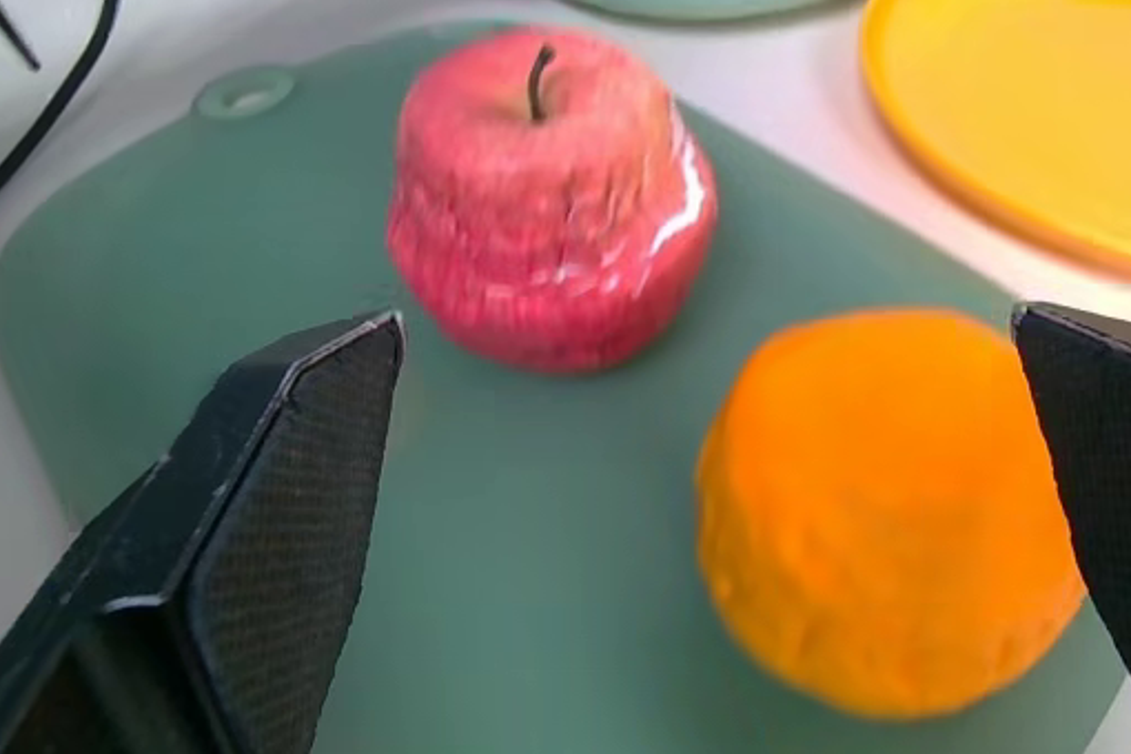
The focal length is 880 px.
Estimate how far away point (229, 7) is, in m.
0.365
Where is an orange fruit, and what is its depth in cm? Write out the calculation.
Pixel: (890, 506)
Opposite edges: (821, 321), (931, 714)
Apparent span = sqrt((931 - 821)^2 + (714 - 321)^2) = 408 px
Physical span: about 6.4 cm
Distance from the camera = focal length * physical span / apparent span = 880 * 6.4 / 408 = 13.8 cm
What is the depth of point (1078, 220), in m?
0.230
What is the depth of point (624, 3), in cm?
33.2
